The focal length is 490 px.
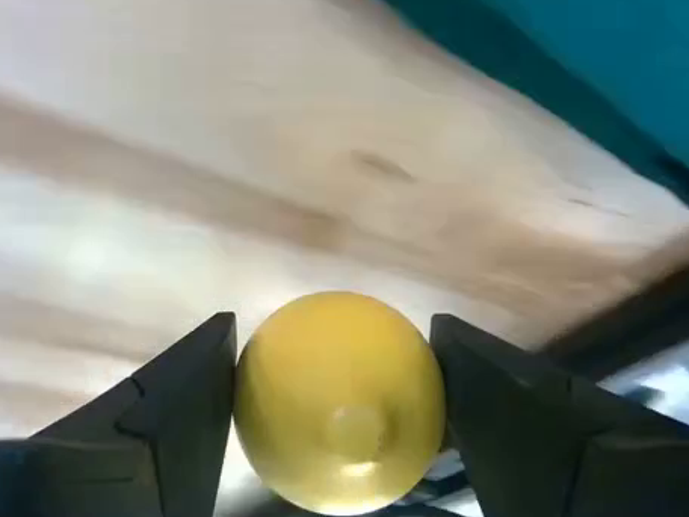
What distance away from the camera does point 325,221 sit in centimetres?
12.6

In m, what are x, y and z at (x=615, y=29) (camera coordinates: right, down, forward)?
(0.043, -0.036, 0.081)

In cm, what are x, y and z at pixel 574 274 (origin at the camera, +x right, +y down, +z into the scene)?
(6.8, 0.5, 15.1)

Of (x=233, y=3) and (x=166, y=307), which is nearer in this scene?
(x=233, y=3)

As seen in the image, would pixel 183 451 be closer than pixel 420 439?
Yes

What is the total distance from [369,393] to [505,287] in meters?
0.082

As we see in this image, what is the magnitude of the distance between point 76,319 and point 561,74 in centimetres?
14.8

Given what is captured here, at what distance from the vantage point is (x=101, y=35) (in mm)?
85

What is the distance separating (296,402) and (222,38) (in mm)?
67

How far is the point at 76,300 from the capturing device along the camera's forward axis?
14.3 centimetres

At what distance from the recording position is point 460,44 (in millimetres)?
91

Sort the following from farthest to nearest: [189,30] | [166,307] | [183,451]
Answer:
[166,307] > [189,30] > [183,451]

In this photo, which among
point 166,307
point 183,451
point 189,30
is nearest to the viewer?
point 183,451

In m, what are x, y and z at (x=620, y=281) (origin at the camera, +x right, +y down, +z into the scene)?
(0.083, 0.007, 0.156)

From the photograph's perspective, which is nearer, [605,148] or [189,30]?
[189,30]

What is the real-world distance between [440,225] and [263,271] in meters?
0.050

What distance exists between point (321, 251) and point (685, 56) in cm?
8.6

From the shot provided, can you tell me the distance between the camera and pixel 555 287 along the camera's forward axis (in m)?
0.156

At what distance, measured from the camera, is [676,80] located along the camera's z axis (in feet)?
0.294

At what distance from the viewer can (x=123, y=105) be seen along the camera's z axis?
0.314 ft

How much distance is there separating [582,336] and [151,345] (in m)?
0.147

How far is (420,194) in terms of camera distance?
121 millimetres

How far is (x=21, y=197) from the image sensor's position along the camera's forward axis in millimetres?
111
